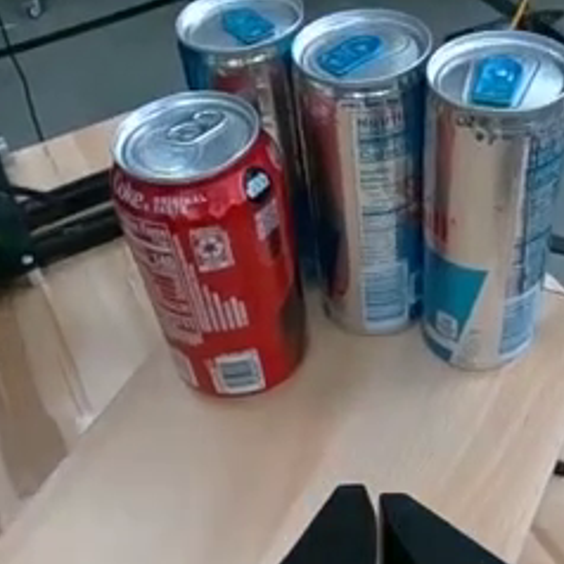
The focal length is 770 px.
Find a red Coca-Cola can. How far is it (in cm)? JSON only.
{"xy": [200, 186], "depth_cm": 26.2}
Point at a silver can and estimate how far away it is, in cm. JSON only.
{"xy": [363, 46], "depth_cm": 28.3}
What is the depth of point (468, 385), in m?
0.349
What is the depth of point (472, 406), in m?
0.342
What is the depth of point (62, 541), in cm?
31.8
